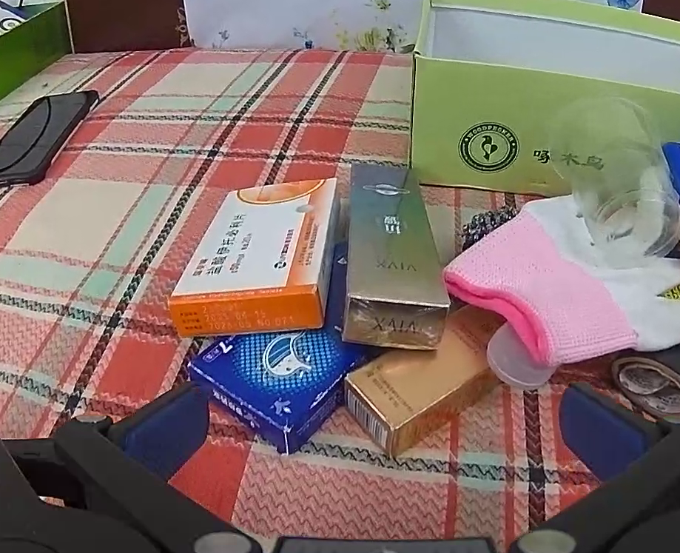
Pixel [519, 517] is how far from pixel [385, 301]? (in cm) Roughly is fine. 10 centimeters.
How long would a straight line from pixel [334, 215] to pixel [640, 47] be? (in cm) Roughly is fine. 31 centimeters.
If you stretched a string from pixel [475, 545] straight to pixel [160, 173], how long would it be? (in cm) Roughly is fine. 35 centimeters.
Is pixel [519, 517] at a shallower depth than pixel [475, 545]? No.
